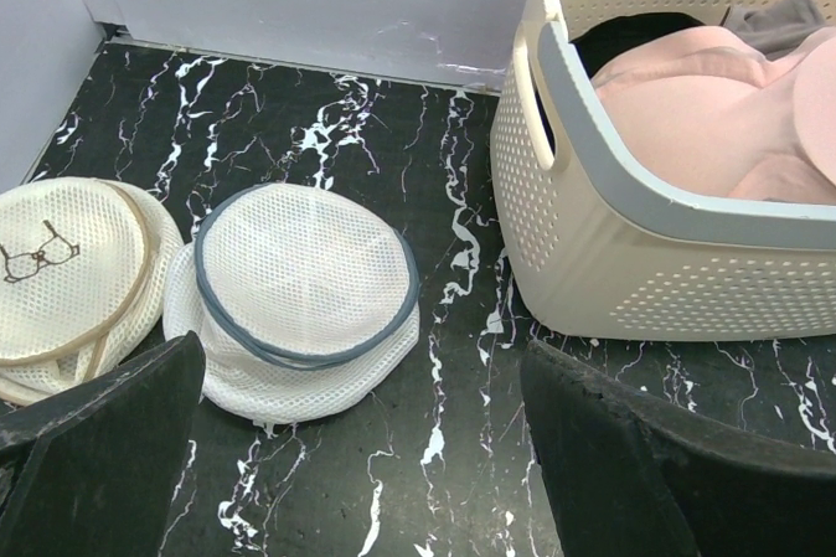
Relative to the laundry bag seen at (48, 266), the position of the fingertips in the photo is lower.
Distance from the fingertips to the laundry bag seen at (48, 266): 35.3 cm.
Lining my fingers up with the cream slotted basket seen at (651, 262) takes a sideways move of 16.3 cm to the right.
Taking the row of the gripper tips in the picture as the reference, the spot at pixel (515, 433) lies below it.
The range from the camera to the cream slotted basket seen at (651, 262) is 30.2 cm.
